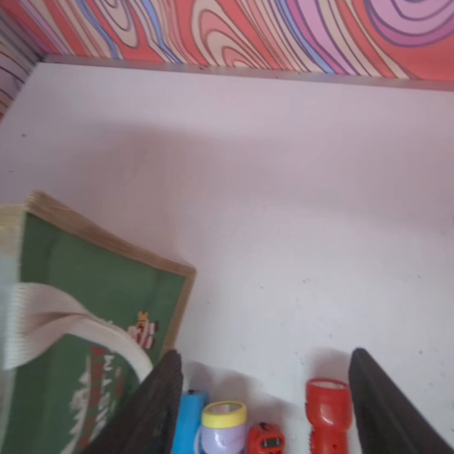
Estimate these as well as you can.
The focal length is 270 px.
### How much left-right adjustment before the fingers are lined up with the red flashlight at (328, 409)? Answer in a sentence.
The left/right displacement of the red flashlight at (328, 409) relative to the tool tip is 5.9 cm right.

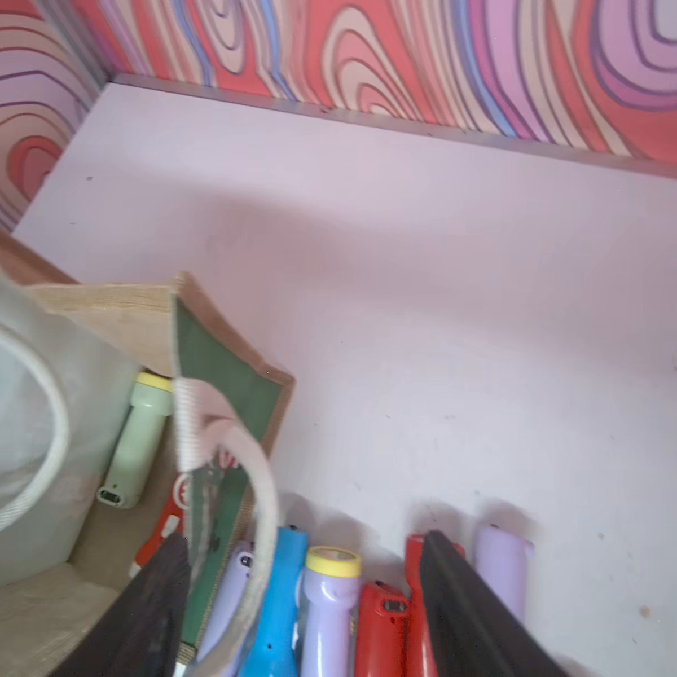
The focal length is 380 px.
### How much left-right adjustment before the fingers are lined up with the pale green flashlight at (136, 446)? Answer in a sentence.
The left/right displacement of the pale green flashlight at (136, 446) relative to the tool tip is 17.0 cm left.

